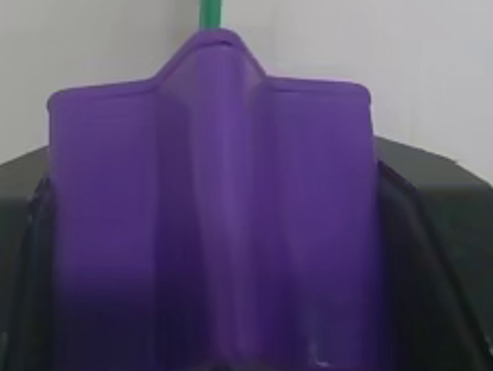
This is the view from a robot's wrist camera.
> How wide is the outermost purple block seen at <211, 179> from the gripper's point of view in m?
0.029m
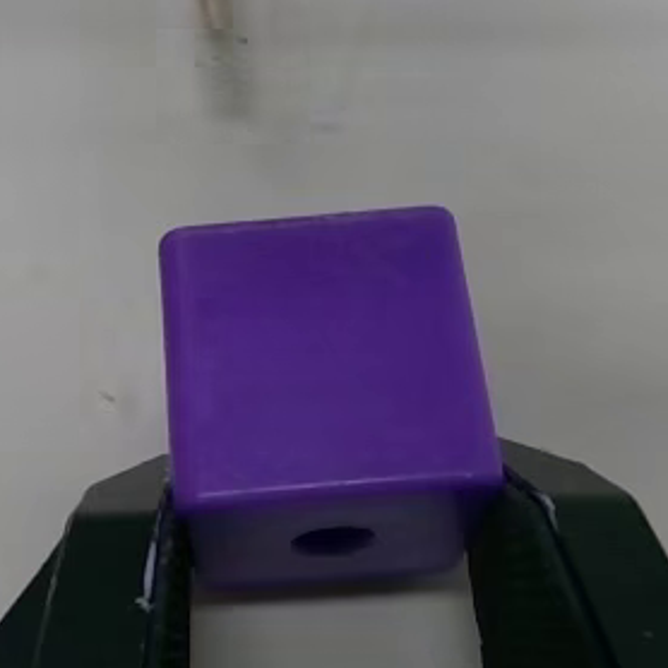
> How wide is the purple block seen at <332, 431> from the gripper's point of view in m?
0.028m
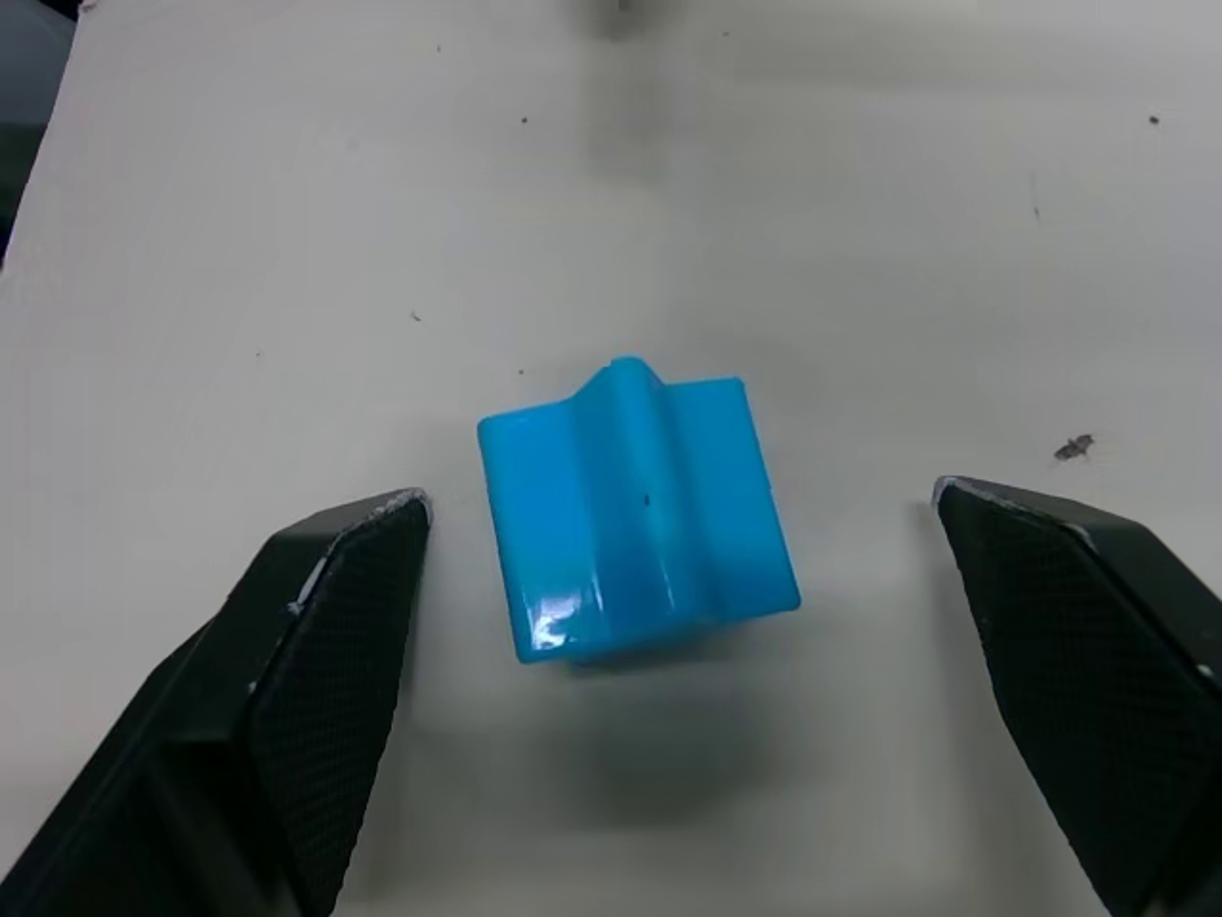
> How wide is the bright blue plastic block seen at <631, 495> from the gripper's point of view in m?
0.032m
